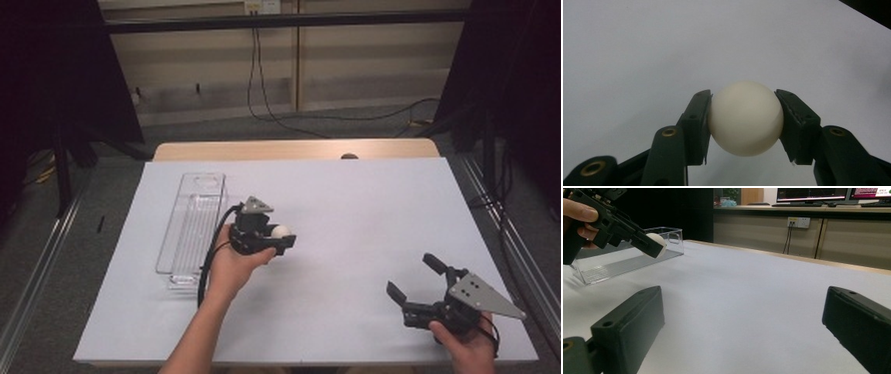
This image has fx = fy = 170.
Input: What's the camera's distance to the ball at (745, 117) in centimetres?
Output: 6.9cm
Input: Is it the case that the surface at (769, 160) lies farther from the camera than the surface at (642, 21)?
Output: No
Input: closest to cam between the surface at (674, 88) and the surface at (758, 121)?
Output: The surface at (758, 121)
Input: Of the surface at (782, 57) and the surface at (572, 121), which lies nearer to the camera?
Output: The surface at (572, 121)
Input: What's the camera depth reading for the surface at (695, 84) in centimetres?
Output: 19.5cm
